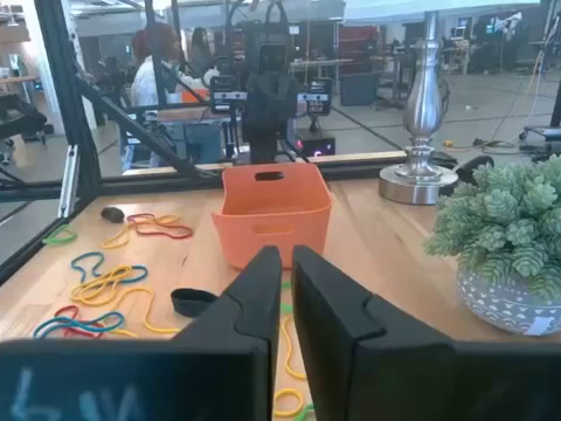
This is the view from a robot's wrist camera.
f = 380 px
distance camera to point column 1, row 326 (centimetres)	37
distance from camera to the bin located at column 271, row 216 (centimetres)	41
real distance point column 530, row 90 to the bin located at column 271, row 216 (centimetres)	464
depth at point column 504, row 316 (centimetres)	34
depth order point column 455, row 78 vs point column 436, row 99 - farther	point column 455, row 78
